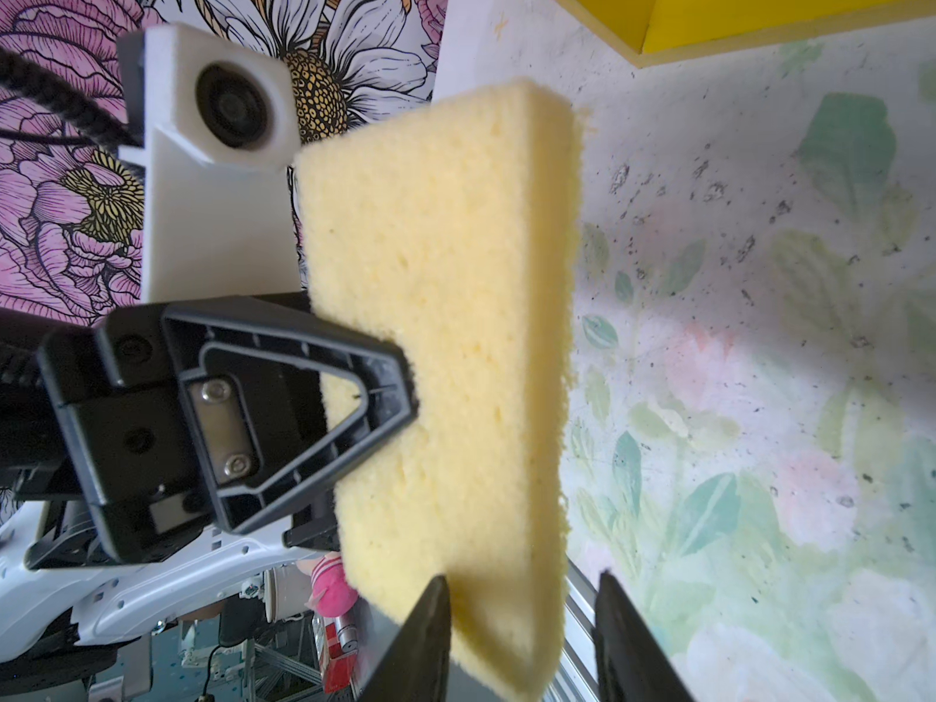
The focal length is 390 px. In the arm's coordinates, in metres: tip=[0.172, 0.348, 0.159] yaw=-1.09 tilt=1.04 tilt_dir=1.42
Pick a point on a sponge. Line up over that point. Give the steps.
Sponge: at (441, 198)
Where the gripper would land: (517, 596)
Error right in the image ≈ 0.014 m (measured in the arm's xy plane; from this camera angle, the point appears left of the landing spot)
Error up in the image ≈ 0.078 m
Image right, in the arm's axes = (cos(yaw), sin(yaw)) = (cos(-1.09), sin(-1.09)) = (0.462, -0.887)
Image up, in the arm's axes = (-sin(yaw), cos(yaw)) = (0.887, 0.462)
Move = error right × image right + error up × image up = 0.014 × (0.462, -0.887) + 0.078 × (0.887, 0.462) = (0.076, 0.024) m
Target = tip + move = (0.172, 0.348) + (0.076, 0.024) = (0.248, 0.372) m
Length of the move = √(0.076² + 0.024²) = 0.080 m
Lined up already (within 0.02 m)? 0.080 ≥ 0.02, so no
